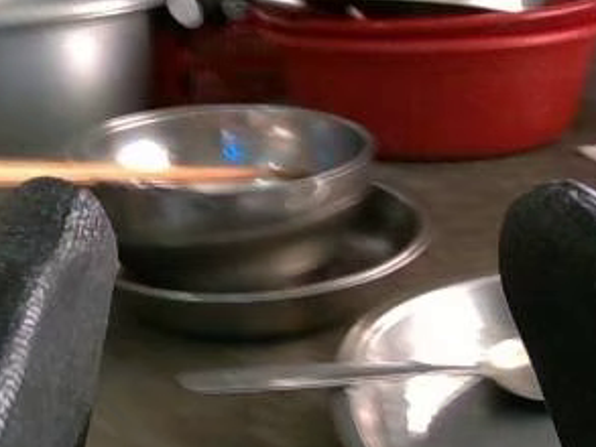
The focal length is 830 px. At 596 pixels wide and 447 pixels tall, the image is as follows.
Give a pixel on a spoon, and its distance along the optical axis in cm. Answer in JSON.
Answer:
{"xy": [348, 372], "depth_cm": 28.1}

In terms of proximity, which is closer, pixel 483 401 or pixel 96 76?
pixel 483 401

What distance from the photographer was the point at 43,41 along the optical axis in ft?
1.839

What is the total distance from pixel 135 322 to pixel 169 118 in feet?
0.414

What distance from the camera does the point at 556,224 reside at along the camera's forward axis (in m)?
0.093

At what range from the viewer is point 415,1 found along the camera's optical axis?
1.847 feet

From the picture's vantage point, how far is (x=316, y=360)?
1.121 ft

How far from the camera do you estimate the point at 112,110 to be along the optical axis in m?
0.625

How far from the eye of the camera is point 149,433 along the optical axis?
0.982ft

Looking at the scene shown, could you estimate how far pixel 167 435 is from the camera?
29.8 cm

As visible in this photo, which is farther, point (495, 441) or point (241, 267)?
point (241, 267)

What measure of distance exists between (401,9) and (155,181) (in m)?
0.283

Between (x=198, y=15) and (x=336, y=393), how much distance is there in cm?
47.6

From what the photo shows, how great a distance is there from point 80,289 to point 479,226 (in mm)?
417

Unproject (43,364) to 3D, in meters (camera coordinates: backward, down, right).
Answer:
(-0.070, 0.012, -0.021)

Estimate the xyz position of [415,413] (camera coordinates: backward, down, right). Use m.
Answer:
(-0.292, 0.063, 0.039)

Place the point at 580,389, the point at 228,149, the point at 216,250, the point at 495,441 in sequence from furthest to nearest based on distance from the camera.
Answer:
the point at 228,149 > the point at 216,250 > the point at 495,441 > the point at 580,389

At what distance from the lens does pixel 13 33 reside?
549 mm
